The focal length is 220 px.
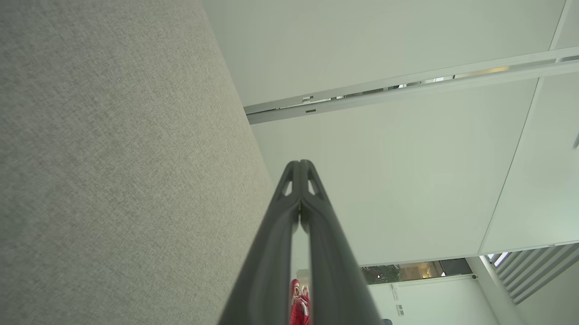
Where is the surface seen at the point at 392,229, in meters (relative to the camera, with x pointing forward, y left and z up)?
(1.079, -0.512, -0.366)

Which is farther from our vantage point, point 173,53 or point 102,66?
point 173,53

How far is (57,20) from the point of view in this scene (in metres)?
0.13

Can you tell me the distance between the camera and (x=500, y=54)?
611 mm

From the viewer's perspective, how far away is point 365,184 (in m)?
0.93

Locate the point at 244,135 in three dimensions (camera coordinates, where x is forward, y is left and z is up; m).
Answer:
(0.416, 0.085, 0.038)

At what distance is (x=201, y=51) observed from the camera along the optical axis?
0.985 ft

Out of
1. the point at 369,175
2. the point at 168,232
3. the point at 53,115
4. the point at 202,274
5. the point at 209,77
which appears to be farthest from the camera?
the point at 369,175

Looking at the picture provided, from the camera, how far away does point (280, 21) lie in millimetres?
613

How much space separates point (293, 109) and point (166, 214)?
0.62 metres

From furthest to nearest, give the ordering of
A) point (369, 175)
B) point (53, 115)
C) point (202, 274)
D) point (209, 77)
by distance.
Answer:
point (369, 175), point (209, 77), point (202, 274), point (53, 115)

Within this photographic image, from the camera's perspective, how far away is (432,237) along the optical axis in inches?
43.15

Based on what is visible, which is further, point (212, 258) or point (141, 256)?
point (212, 258)

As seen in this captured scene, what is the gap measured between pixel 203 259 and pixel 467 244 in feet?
4.56

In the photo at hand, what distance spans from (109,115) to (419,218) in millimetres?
1190

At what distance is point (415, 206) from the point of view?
98.4 centimetres

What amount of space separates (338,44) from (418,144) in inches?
18.63

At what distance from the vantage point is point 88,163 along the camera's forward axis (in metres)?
0.14

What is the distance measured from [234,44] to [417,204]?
97.9 centimetres

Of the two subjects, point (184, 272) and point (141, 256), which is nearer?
point (141, 256)

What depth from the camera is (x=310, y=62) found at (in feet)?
2.20

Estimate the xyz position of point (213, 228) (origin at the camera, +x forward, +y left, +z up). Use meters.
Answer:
(0.267, 0.093, -0.089)

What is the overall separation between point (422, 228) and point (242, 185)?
1.05 metres
